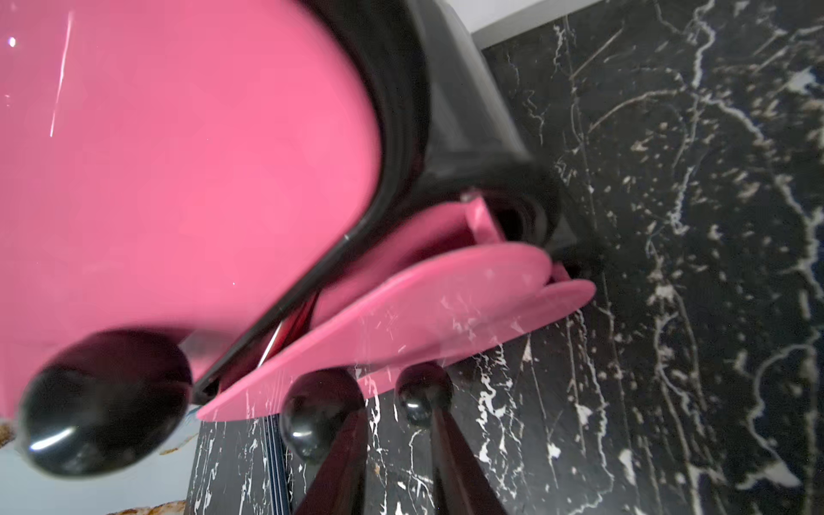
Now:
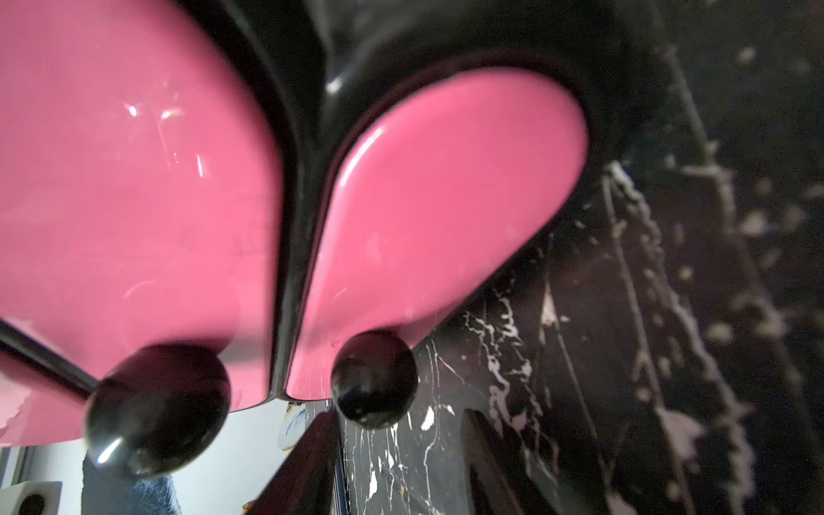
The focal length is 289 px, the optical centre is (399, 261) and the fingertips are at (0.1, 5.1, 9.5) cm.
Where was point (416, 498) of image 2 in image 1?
[395, 471]
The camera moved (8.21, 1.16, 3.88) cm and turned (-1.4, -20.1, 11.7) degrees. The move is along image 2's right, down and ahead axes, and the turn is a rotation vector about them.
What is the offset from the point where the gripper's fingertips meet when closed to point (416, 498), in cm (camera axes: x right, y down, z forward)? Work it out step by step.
In image 1: (395, 471)
Lens distortion: small
Corrected for the turn = (395, 471) rotated by (1.4, 20.1, -11.7) degrees = (545, 463)
Parallax in x = 545 − 416 = 129 px
Pixels from centre = 545 − 399 = 146 px
Depth = (focal length × move right − pixels from centre × move ahead) / parallax = (289 × 8.21 − 146 × 3.88) / 129 = (2372.69 − 566.48) / 129 = 1806.21 / 129 = 14.0 cm
Right of the camera ≈ 0.8 cm
Down from the camera ≈ 10.7 cm
Offset = (right, down, depth) − fingertips = (0.8, 10.7, 14.0) − (0.1, 5.1, 9.5) = (0.7, 5.6, 4.5) cm
Between the fingers? no
